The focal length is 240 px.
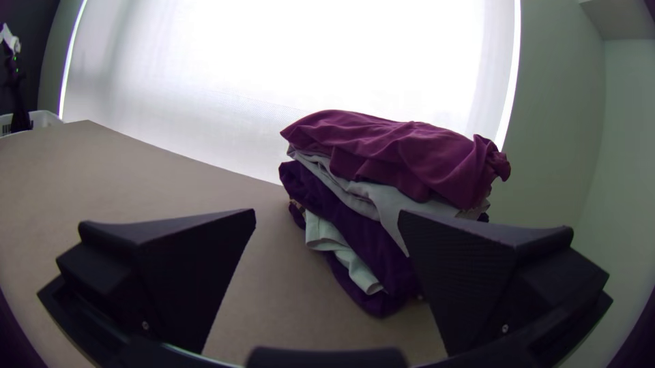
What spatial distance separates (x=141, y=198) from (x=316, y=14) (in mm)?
604

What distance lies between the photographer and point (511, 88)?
0.586 metres

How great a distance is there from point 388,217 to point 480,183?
10.0 cm

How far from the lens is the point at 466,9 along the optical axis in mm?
541

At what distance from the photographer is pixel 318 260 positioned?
31.4cm

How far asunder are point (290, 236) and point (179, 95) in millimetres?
578

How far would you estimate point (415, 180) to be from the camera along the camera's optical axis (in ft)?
0.750

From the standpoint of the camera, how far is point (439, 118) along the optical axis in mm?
633

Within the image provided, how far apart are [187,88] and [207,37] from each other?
169 millimetres

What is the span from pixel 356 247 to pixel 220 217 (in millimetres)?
229

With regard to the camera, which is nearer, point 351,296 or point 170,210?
point 351,296

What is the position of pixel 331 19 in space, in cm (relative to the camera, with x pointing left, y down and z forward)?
(-0.8, -37.6, 56.5)

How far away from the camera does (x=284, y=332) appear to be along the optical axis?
0.177 m

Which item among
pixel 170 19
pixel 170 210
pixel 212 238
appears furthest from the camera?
pixel 170 19

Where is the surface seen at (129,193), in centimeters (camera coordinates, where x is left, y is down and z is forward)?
(34.8, 6.6, 29.8)

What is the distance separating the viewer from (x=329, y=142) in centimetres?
32.4

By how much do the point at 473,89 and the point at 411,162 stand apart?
0.570 m

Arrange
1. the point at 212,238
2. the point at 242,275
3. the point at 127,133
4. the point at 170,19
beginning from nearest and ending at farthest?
the point at 212,238
the point at 242,275
the point at 170,19
the point at 127,133

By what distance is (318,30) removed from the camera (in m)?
0.574

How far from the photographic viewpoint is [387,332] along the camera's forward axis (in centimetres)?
19.8

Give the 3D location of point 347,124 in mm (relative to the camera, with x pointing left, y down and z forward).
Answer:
(-29, -48, 351)

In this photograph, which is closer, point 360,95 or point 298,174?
point 298,174

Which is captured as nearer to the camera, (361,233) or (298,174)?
(361,233)
